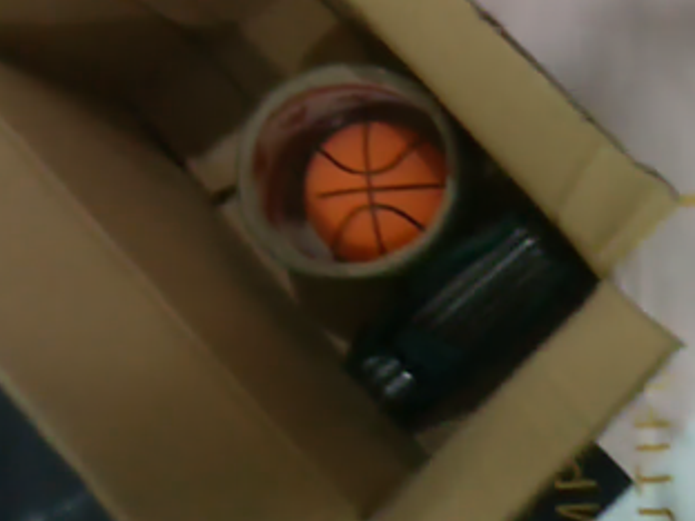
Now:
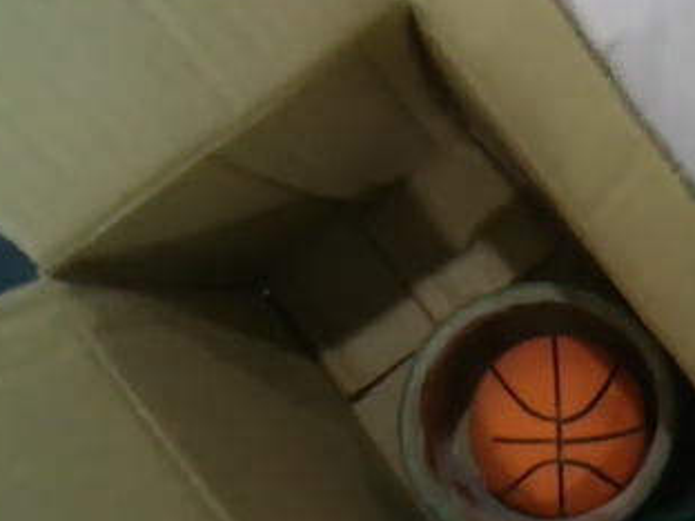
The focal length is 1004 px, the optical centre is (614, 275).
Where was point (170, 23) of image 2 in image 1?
out of view
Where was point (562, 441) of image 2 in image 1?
[372, 189]
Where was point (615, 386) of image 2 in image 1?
[416, 153]
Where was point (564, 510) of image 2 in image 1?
[383, 249]
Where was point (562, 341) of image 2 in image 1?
[374, 125]
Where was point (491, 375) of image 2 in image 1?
[318, 153]
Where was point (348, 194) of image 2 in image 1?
[194, 24]
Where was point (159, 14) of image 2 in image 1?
out of view
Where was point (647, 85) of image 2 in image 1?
out of view
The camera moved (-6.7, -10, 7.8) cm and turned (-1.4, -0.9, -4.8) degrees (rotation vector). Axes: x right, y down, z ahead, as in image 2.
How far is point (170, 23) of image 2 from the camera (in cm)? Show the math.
Match in image 1: out of view, so can't triangulate
Estimated depth ≈ 21.7 cm
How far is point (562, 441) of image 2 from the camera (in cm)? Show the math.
Match in image 1: (372, 189)
Lens distortion: small
Without the rotation = (372, 189) rotated by (1.4, 0.9, 4.8) degrees = (397, 145)
Parallax in y = 145 − 441 = -296 px
Pixels from centre = 145 − 275 = -130 px
Depth = (focal length × move down − pixels from centre × move ahead) / parallax = (1004 × (-10) − (-130) × 7.8) / (-296) = (-10040 − (-1014)) / (-296) = -9026 / (-296) = 30.5 cm
